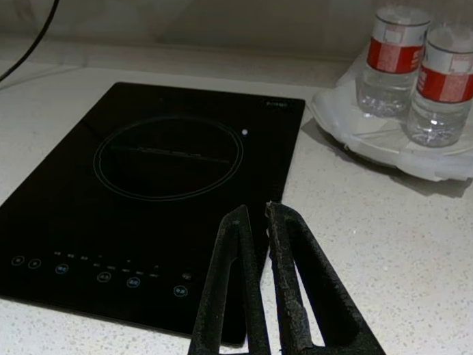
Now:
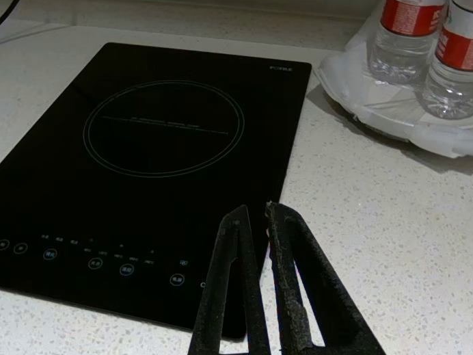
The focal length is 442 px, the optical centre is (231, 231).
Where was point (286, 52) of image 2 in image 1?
[281, 90]
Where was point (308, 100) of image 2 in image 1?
[303, 132]
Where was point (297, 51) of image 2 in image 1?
[292, 89]
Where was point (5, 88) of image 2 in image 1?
[22, 122]
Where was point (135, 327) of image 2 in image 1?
[141, 334]
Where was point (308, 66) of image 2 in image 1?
[302, 102]
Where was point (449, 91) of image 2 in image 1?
[432, 122]
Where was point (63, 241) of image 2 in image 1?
[74, 257]
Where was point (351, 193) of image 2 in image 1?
[343, 214]
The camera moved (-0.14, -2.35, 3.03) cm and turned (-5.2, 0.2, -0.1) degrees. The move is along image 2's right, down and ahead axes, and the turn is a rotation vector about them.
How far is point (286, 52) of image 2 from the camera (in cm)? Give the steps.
Same point in image 1: (281, 90)
Lens distortion: small
Without the rotation = (281, 90) rotated by (5.2, -0.2, 0.1) degrees = (281, 45)
Parallax in y = 45 - 52 = -7 px, too small to triangulate
Depth by eye ~ 62.5 cm
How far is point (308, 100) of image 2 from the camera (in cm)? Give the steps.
Same point in image 1: (303, 132)
Lens distortion: small
Without the rotation = (303, 132) rotated by (5.2, -0.2, 0.1) degrees = (303, 89)
Parallax in y = 89 - 100 = -11 px
Pixels from centre = 89 - 231 = -142 px
Depth = (focal length * move down - pixels from centre * move ahead) / parallax = (442 * (-2.35) - (-142) * 3.03) / (-11) = (-1038.7 - (-430.26)) / (-11) = -608.44 / (-11) = 55.3 cm
